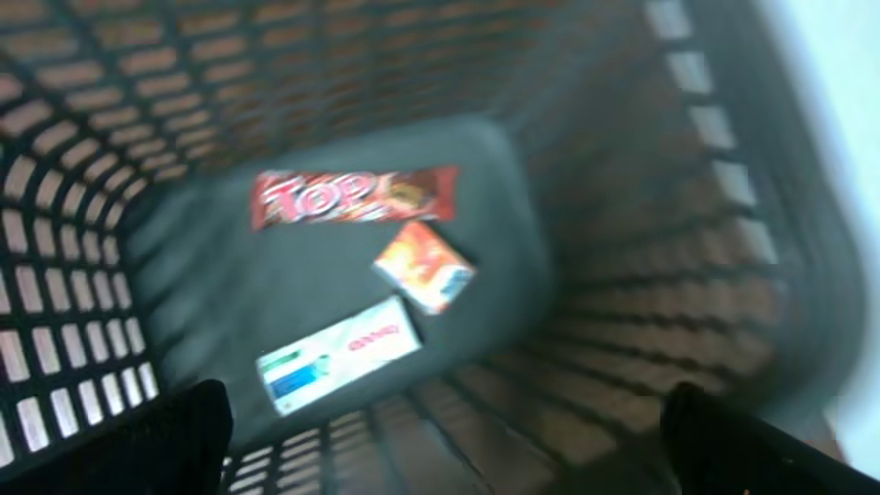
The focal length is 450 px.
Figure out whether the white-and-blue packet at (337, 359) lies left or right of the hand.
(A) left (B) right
A
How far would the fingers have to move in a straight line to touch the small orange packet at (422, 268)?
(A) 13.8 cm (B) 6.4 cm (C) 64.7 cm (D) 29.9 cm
D
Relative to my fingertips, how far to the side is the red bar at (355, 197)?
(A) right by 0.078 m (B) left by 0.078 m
B
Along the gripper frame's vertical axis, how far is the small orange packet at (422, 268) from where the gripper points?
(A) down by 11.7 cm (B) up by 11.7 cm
A
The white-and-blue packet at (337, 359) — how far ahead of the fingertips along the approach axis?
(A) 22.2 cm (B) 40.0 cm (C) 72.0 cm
A
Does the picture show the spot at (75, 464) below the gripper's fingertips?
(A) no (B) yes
B
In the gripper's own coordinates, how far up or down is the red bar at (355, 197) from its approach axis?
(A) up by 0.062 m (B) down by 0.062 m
B
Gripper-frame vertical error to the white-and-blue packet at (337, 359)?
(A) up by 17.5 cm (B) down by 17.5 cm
B
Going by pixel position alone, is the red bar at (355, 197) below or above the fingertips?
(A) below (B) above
B
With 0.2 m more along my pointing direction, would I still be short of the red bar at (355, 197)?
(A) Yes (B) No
A
